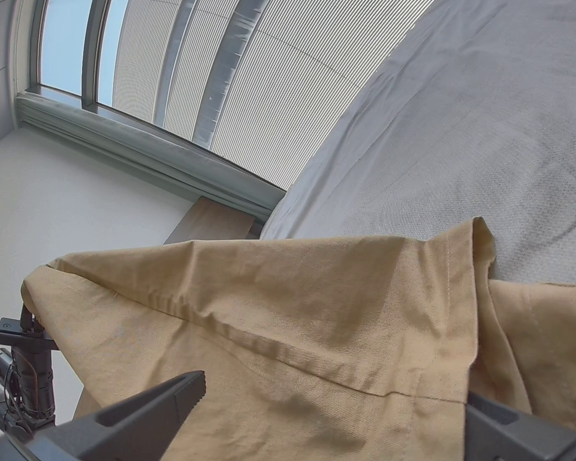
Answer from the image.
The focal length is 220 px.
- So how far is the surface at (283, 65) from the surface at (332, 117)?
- My estimate is 34.7 cm.
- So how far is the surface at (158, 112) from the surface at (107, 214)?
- My estimate is 69.0 cm.
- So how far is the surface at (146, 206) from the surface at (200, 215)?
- My estimate is 37.4 cm.
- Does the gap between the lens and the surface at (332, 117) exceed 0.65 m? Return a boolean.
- True
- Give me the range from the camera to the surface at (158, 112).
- 121.7 cm, roughly.
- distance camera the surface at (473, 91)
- Roughly 15.5 cm from the viewpoint.
